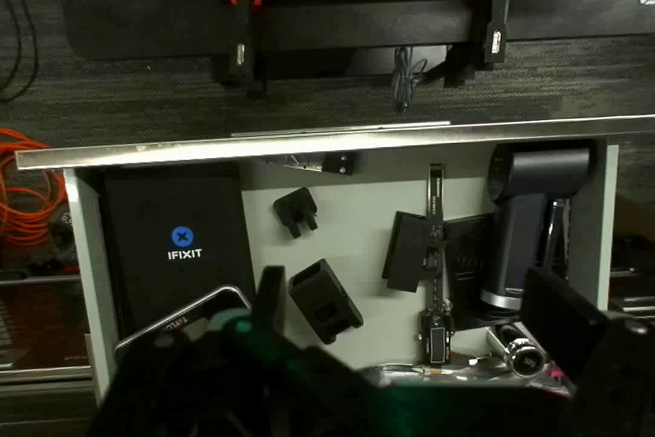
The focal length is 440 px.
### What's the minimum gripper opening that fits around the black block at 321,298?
approximately 0.049 metres

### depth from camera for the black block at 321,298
approximately 0.450 metres

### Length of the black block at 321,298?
approximately 0.074 metres

